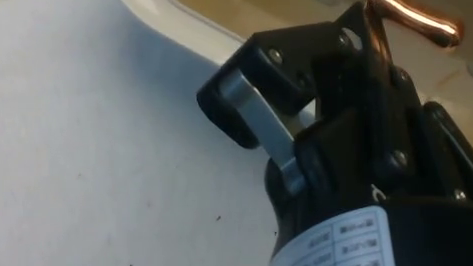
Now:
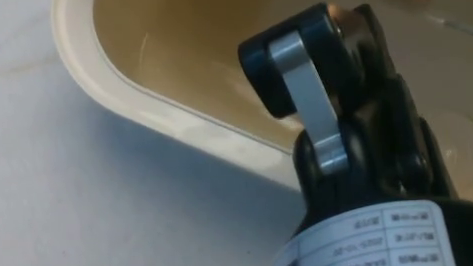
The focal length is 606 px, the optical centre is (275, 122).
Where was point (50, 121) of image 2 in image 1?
[73, 40]
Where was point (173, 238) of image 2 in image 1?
[191, 170]
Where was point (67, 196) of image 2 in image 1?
[86, 118]
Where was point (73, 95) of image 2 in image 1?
[99, 15]
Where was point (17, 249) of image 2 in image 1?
[32, 167]
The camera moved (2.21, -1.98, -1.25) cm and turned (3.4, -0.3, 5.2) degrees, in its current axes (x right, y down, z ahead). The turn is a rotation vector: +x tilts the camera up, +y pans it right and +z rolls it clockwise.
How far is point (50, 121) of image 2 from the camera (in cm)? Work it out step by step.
Same point in image 1: (73, 40)
Lens distortion: small
Corrected for the turn = (73, 40) rotated by (-3.4, 0.3, -5.2) degrees = (73, 95)
Parallax in y = 95 − 121 = -26 px
Pixels from centre = 95 − 122 = -27 px
Depth = (focal length × move down − pixels from centre × move ahead) / parallax = (606 × (-1.98) − (-27) × (-1.25)) / (-26) = (-1199.88 − 33.75) / (-26) = -1233.63 / (-26) = 47.4 cm
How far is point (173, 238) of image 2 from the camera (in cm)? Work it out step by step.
Same point in image 1: (191, 170)
Lens distortion: small
Corrected for the turn = (191, 170) rotated by (-3.4, 0.3, -5.2) degrees = (200, 214)
Parallax in x = 200 − 173 = 27 px
Pixels from centre = 200 − 275 = -75 px
Depth = (focal length × move right − pixels from centre × move ahead) / parallax = (606 × 2.21 − (-75) × (-1.25)) / 27 = (1339.26 − 93.75) / 27 = 1245.51 / 27 = 46.1 cm
